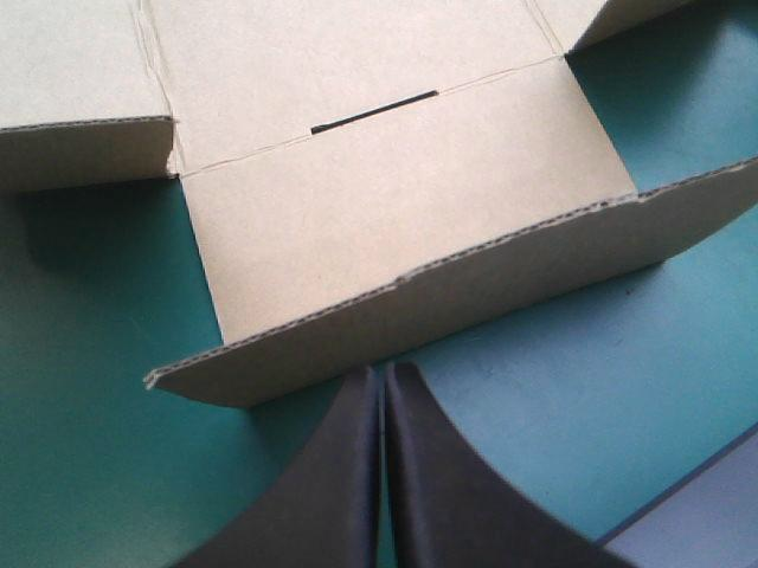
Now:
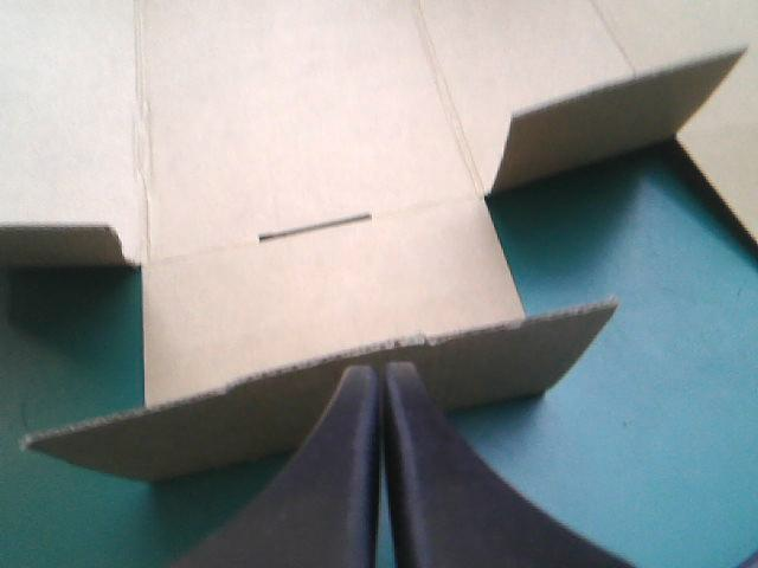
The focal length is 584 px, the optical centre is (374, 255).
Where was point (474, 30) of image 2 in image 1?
out of view
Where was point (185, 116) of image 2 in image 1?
out of view
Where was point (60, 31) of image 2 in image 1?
out of view
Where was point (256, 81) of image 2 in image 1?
out of view
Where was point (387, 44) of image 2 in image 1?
out of view
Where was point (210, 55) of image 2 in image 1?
out of view
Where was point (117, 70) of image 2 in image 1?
out of view
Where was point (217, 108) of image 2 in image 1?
out of view
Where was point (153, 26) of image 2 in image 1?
out of view
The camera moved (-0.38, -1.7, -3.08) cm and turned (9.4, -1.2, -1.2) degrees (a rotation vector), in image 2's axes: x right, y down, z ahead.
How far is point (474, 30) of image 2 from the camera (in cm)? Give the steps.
Match in image 1: out of view, so can't triangulate
Depth by eye ≈ 37.1 cm
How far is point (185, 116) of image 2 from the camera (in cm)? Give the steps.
Match in image 1: out of view, so can't triangulate
Depth by eye ≈ 34.6 cm
